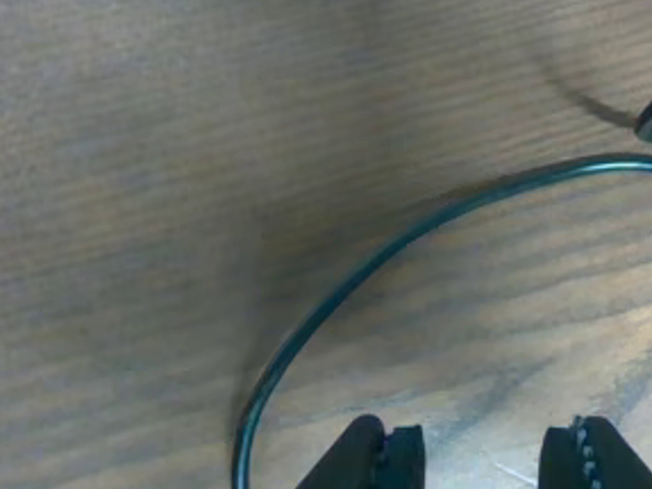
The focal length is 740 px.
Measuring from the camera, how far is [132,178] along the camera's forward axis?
23.1 cm

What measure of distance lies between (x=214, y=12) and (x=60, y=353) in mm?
110

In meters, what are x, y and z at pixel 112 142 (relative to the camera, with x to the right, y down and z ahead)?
(-0.061, -0.031, 0.234)

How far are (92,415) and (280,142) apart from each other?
9.1cm

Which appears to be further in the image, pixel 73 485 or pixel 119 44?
pixel 119 44

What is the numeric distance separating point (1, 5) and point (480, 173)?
15.5 centimetres

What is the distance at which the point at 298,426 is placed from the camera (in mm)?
214

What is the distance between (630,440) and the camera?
20.6 cm

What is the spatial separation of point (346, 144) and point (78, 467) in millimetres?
114

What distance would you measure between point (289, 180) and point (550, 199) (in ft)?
0.26

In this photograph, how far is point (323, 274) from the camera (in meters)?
0.22

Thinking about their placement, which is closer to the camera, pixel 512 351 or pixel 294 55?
pixel 512 351

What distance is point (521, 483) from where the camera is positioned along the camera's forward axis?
8.11 inches

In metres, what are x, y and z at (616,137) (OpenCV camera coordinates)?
(0.093, -0.034, 0.225)

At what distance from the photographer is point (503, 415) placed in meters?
0.21

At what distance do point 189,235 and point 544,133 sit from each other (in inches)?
4.40

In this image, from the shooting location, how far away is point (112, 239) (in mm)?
228

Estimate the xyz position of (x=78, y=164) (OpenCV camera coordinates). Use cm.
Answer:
(-7.0, -2.4, 23.3)

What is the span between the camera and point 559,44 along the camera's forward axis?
232 mm

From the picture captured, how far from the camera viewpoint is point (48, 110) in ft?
0.78

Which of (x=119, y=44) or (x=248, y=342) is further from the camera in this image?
(x=119, y=44)
